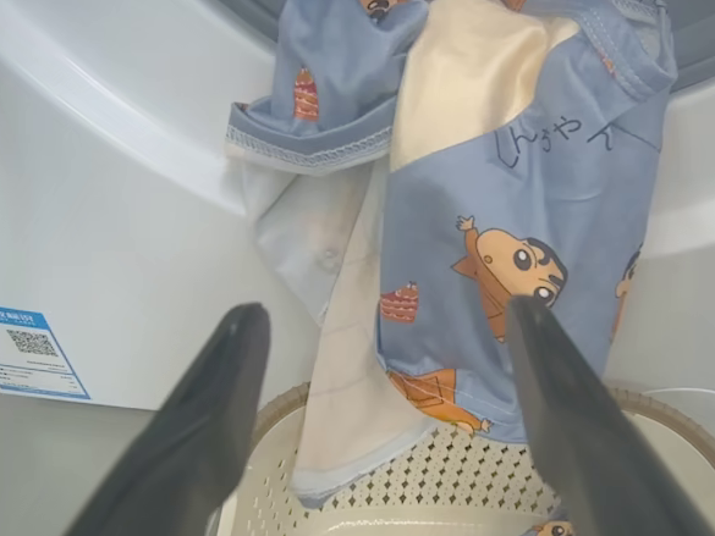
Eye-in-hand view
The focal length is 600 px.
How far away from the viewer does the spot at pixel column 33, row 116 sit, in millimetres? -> 258 mm
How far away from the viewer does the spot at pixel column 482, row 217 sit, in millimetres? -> 213 mm
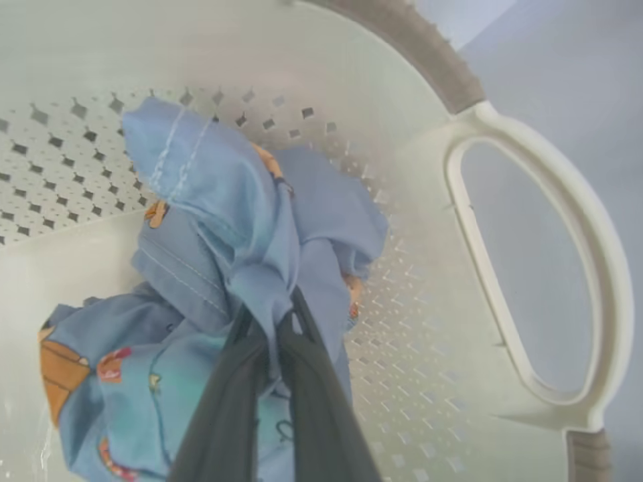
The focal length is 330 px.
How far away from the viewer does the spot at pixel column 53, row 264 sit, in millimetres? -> 172 mm
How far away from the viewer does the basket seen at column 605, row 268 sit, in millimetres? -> 109 mm
